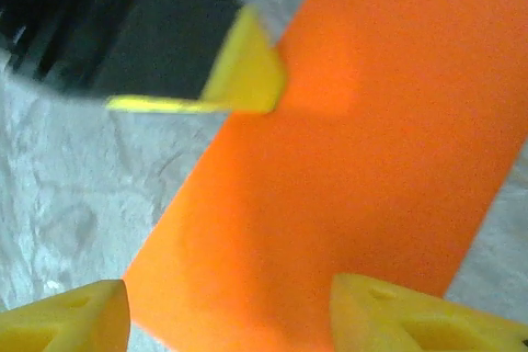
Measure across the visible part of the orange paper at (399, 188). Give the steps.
Physical size ~ 8.4 cm
Endpoints: (278, 108), (472, 236)
Size in the image = sqrt((472 - 278)**2 + (236 - 108)**2) = 232 px
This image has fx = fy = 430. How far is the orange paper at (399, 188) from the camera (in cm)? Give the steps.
Distance from the camera = focal length * physical size / size in the image = 430 * 8.4 / 232 = 15.6 cm
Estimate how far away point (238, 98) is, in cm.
14.4
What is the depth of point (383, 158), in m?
0.164
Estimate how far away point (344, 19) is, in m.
0.171
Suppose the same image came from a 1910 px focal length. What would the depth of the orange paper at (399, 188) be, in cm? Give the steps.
Distance from the camera = focal length * physical size / size in the image = 1910 * 8.4 / 232 = 69.2 cm
